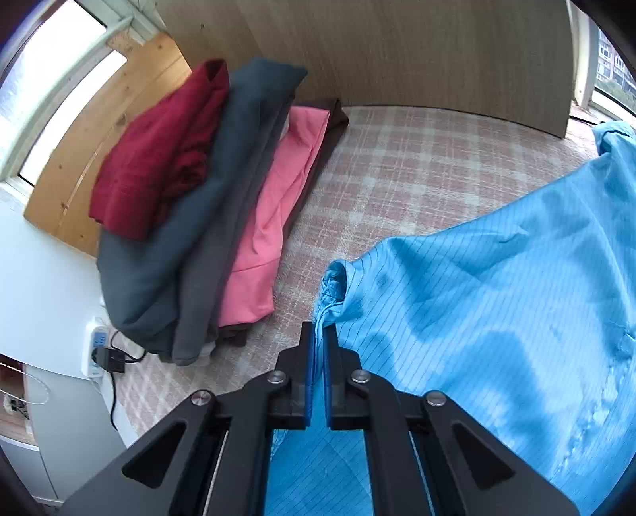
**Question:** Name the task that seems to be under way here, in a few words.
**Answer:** Folding and stacking clothes

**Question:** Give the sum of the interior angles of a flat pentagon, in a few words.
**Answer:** 540 degrees

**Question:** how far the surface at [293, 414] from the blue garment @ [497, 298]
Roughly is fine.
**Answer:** Around 16 centimeters.

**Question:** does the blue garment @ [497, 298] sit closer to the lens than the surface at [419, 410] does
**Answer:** No.

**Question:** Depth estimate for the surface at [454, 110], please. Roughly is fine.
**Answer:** The camera is 23 centimeters from the surface at [454, 110].

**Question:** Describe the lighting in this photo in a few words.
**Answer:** Bright daylight from the windows

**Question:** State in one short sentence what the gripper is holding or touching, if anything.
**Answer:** The gripper is pinching a light blue striped fabric.

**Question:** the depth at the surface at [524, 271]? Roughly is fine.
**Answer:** Roughly 14 centimeters.

